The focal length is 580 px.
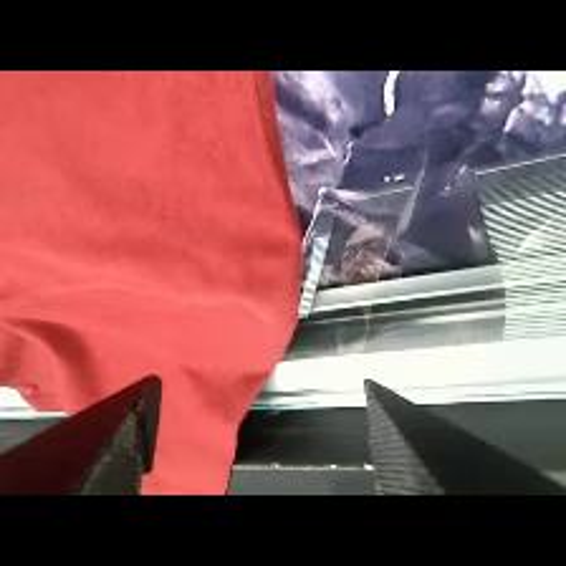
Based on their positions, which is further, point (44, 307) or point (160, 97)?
point (44, 307)

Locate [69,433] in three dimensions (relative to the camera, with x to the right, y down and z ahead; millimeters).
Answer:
(-37, 25, 120)

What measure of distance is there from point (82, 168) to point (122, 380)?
146 mm

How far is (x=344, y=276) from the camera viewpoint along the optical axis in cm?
25.6

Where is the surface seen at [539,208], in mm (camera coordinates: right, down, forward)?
(104, -38, 207)

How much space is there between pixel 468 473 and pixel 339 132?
0.438ft

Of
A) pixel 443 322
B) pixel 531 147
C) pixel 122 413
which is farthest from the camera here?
pixel 443 322

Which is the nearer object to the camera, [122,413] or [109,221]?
[122,413]

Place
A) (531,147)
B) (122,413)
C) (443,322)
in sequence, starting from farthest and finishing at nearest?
1. (443,322)
2. (531,147)
3. (122,413)

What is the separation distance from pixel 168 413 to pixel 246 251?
142 millimetres

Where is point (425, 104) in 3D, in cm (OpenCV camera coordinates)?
(5.8, -6.8, 18.7)

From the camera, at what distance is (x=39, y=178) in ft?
0.80

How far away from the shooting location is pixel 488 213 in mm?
213

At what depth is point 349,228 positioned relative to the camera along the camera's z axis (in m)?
0.23

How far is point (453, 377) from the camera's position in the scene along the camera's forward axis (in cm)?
29.1

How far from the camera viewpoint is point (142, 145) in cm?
22.1

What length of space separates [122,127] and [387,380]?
0.18m

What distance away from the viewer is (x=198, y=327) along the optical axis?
0.956 ft

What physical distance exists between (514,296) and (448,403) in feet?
0.28

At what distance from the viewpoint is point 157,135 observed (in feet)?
0.71

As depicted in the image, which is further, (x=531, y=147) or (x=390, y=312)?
(x=390, y=312)

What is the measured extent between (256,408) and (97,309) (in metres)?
0.12

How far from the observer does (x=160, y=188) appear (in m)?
0.23
